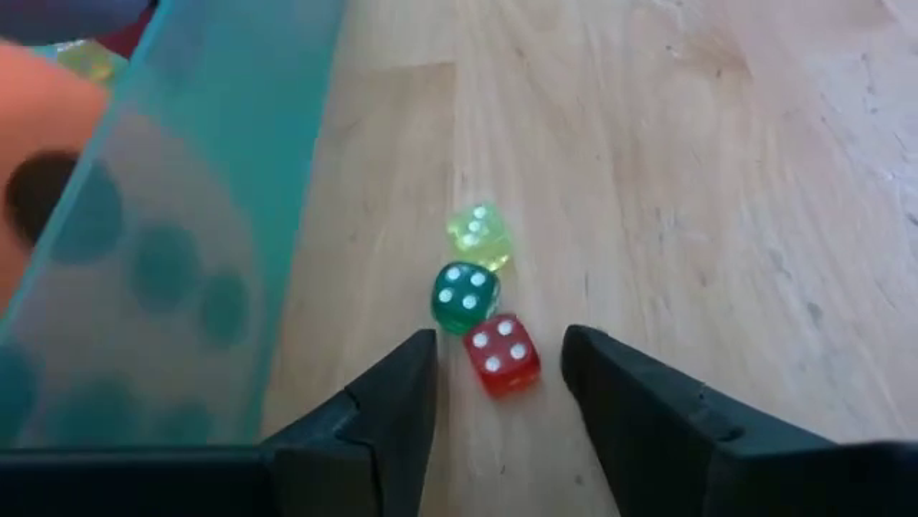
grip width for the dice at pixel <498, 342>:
13mm
